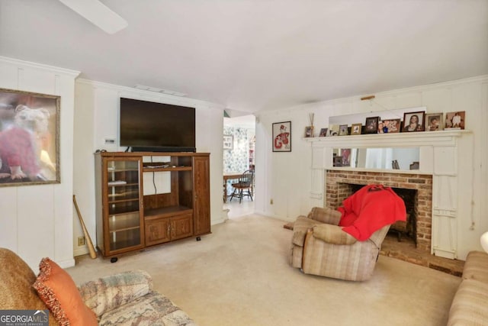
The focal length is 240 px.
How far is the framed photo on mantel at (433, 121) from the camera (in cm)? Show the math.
Endpoints: (425, 121), (443, 121)
Real span ≈ 24.5 cm
Span in pixels = 443 - 425 = 18 px
Distance = focal length * real span / span in pixels = 240 * 24.5 / 18 = 326.7 cm
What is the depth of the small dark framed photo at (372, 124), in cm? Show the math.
Endpoints: (372, 116), (372, 133)
Real span ≈ 26.6 cm
Span in pixels = 133 - 116 = 17 px
Distance = focal length * real span / span in pixels = 240 * 26.6 / 17 = 375.5 cm
